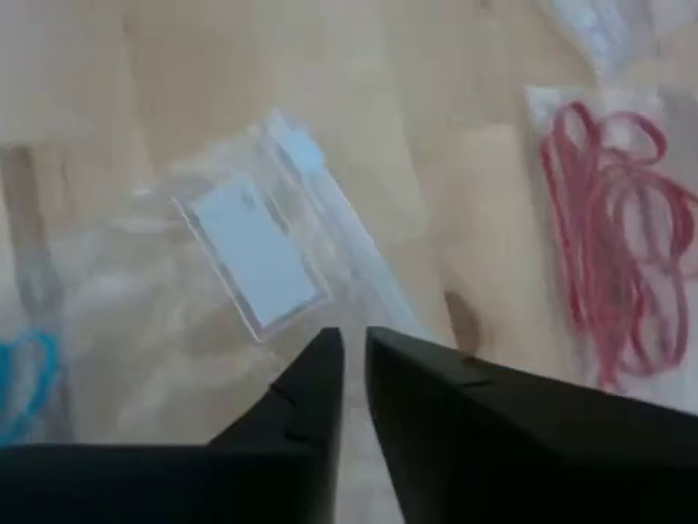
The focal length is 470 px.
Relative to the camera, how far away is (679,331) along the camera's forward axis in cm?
19.2

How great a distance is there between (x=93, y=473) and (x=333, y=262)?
0.13 meters

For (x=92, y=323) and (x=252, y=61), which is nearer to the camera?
(x=92, y=323)

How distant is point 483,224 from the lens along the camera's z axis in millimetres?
177

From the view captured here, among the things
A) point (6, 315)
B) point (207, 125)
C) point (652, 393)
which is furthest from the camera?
point (652, 393)

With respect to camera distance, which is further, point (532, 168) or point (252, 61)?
point (532, 168)

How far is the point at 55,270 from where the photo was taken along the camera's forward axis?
13.6 centimetres

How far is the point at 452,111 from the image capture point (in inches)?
7.11

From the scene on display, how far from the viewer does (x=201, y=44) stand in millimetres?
158

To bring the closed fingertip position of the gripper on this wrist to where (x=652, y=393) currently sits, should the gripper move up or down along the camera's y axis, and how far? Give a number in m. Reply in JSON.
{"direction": "down", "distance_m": 0.030}

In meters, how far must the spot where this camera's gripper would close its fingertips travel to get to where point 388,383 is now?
0.03

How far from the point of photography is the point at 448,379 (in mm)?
75

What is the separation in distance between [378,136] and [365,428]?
101mm

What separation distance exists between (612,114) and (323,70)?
4.69 inches

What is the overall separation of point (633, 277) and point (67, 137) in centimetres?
20.9

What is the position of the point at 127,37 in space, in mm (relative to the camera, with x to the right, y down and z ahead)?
(-75, -76, 152)

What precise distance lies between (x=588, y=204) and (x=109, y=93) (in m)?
0.18

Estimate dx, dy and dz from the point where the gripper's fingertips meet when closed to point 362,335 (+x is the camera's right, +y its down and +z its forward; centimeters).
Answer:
(0.4, 0.5, 5.0)

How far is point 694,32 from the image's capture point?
0.22m

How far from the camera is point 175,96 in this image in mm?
153

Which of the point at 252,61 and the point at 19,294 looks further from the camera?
the point at 252,61

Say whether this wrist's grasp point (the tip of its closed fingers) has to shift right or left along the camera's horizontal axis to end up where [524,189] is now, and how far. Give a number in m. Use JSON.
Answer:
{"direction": "right", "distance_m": 0.065}

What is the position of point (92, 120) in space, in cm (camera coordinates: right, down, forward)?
(-8.3, -4.6, 14.5)

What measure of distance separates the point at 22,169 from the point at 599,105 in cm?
21.3

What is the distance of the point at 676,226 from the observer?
19.9 centimetres

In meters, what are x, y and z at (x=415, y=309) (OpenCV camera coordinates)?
(0.022, 0.016, 0.165)

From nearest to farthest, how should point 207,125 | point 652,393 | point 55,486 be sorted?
point 55,486, point 207,125, point 652,393
